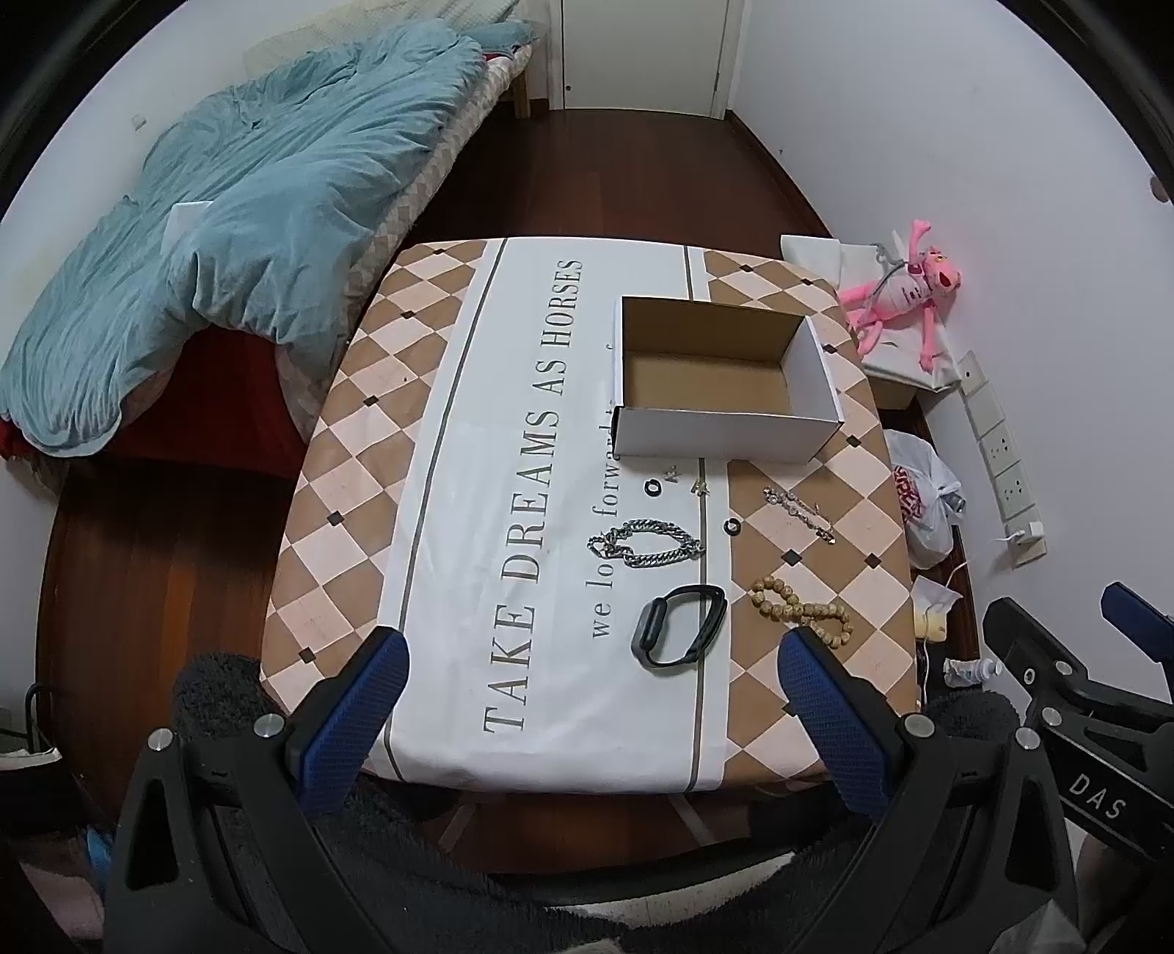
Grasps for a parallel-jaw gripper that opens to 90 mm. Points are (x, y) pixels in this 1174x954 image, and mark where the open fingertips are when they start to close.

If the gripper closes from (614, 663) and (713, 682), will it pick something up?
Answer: No

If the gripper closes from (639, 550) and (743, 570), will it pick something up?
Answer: No

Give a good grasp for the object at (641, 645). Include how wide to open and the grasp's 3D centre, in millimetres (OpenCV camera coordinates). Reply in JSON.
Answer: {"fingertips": [[627, 598], [723, 655]], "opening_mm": 82, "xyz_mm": [61, 93, 311]}

